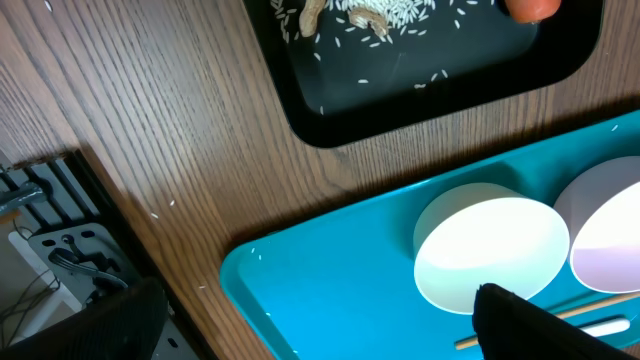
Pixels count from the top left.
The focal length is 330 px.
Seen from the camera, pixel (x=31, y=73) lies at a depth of 22.5 cm.
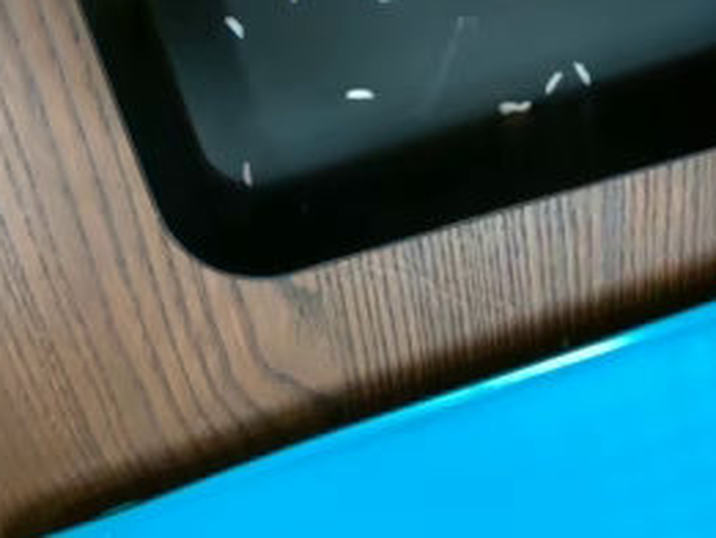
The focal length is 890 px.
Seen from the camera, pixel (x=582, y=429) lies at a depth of 29.3 cm.
